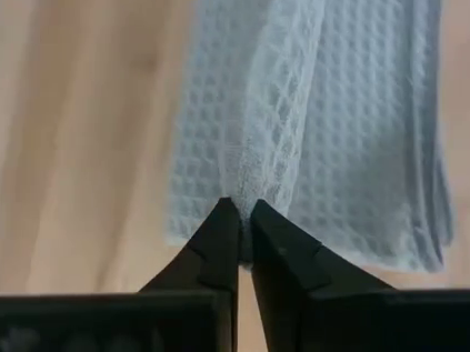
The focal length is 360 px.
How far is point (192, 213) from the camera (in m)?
0.166
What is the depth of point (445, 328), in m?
0.035
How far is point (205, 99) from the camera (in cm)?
17.2
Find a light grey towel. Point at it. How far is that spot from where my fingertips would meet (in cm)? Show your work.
Where the fingertips would meet: at (250, 216), depth ≈ 10.9 cm
Light grey towel: at (308, 121), depth ≈ 16.5 cm
Forward = object depth - fingertip depth = 16.5 - 10.9 = 5.6 cm
Right of the fingertips ≈ 3.2 cm
Down from the fingertips ≈ -3.4 cm
Distance = √(forward² + right² + down²) = √(5.6² + 3.2² + (-3.4)²) = 7.3 cm
